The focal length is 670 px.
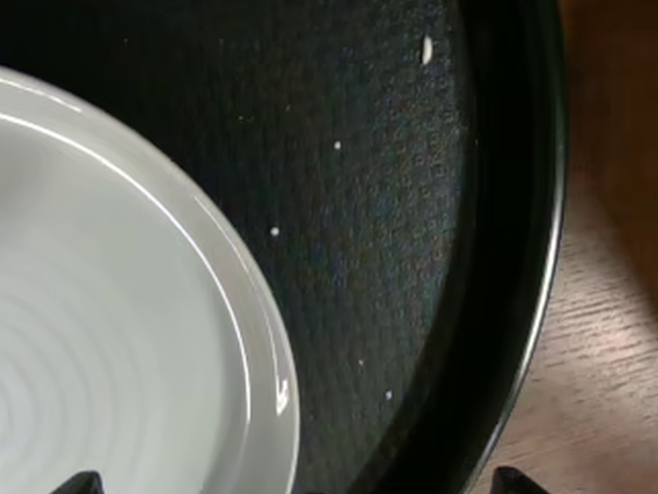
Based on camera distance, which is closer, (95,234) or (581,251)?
(95,234)

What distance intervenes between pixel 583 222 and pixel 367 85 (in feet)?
0.252

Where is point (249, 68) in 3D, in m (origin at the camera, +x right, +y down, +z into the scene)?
(-0.020, -0.044, 0.167)

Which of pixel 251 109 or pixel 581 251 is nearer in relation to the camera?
pixel 251 109

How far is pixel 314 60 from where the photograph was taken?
0.555 feet

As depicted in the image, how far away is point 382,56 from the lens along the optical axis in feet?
0.564

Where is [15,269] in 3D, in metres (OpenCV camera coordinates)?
(-0.080, 0.006, 0.166)

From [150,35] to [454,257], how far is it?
99 millimetres

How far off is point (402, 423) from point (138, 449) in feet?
0.253

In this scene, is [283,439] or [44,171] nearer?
[44,171]

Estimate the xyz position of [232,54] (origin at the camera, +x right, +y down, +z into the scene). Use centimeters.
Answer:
(-2.4, -4.8, 16.5)

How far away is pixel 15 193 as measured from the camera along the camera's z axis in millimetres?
162

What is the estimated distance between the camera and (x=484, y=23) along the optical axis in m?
0.171

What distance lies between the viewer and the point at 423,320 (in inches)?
7.54

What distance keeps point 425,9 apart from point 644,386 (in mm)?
139

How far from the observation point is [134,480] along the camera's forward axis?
0.186 metres

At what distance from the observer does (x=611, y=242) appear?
0.661ft

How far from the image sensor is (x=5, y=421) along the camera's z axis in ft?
0.573

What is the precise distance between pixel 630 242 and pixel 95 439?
16.6cm

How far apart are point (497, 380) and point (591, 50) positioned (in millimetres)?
93

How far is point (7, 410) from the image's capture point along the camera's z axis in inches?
6.86
